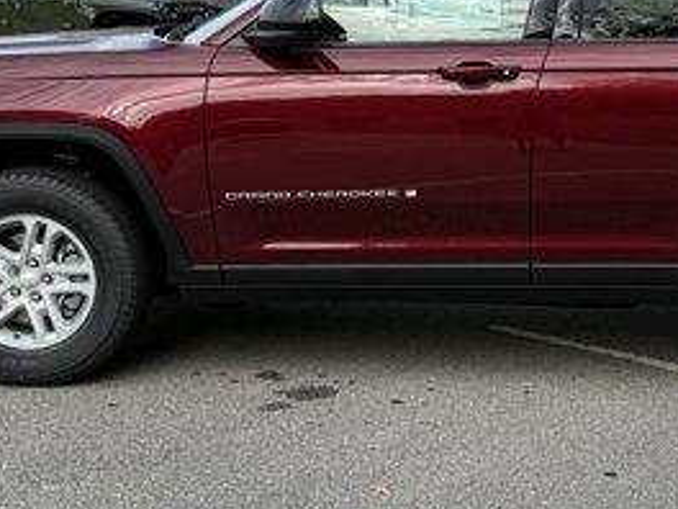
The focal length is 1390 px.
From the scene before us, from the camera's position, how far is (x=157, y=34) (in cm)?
555

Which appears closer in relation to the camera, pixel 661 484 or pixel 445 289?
pixel 661 484

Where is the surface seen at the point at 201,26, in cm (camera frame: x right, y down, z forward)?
(-51, -86, 531)

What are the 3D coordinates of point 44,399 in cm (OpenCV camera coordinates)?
(-106, 52, 525)

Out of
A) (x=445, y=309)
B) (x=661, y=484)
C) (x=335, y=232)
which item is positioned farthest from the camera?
(x=445, y=309)

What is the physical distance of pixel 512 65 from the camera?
16.1ft

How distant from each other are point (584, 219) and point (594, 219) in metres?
0.04

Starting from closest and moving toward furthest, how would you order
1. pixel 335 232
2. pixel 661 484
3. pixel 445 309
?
pixel 661 484, pixel 335 232, pixel 445 309

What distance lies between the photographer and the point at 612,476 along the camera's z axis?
14.3 feet

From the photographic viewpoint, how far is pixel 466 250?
5.08m

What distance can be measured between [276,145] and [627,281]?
1365 millimetres

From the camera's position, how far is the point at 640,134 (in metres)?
4.86

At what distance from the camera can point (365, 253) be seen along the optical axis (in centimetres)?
511

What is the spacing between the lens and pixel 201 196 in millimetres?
5122

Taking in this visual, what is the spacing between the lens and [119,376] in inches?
217

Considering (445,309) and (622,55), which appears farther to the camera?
(445,309)

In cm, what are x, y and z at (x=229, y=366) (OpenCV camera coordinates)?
(-42, 44, 562)

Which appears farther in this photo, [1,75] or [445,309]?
[445,309]

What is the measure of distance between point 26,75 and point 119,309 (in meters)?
0.92

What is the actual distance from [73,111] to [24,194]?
0.36 metres

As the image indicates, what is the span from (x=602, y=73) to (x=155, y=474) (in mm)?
2032

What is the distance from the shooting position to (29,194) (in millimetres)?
5248

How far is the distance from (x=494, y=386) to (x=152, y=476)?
145 centimetres
